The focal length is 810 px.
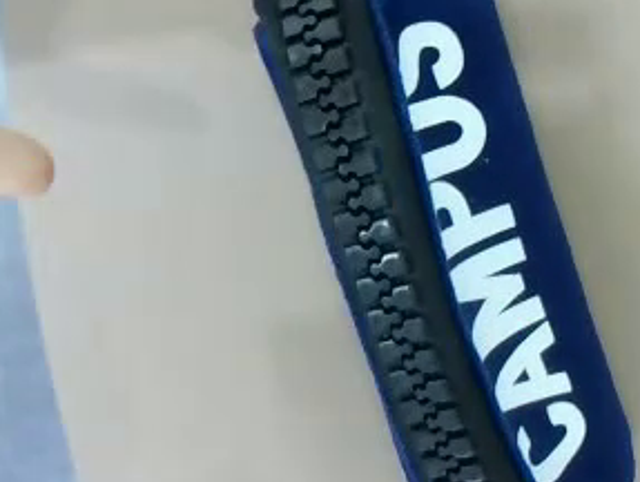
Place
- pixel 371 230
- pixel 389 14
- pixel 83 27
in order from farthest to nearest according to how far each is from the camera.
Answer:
1. pixel 83 27
2. pixel 389 14
3. pixel 371 230

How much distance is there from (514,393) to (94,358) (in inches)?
7.06

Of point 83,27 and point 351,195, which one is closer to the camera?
point 351,195

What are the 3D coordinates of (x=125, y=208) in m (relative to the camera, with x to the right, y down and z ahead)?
(-0.076, -0.013, 0.309)

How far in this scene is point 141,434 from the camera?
33.6 centimetres

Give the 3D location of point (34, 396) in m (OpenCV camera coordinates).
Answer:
(-0.582, 0.300, 1.546)

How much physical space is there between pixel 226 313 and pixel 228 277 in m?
0.01

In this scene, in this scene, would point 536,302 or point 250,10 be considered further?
point 250,10

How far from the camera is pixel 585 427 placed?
0.828 feet

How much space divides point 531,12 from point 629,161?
0.06 meters

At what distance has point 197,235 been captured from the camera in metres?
0.30

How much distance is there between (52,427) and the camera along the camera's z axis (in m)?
1.55

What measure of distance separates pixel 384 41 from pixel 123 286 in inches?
6.94

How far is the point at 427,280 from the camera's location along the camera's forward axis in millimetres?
181

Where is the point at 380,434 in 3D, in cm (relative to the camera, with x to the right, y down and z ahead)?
(2.2, 7.3, 30.0)

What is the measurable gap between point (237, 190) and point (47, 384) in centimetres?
136.8

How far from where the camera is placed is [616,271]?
25.9cm

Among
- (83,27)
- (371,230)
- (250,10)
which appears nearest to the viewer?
(371,230)

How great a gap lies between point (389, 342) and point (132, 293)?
161mm

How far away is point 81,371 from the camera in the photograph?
1.104ft

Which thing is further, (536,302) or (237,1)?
(237,1)

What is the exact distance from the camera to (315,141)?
18.4cm

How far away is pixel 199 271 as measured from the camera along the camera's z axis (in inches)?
12.06
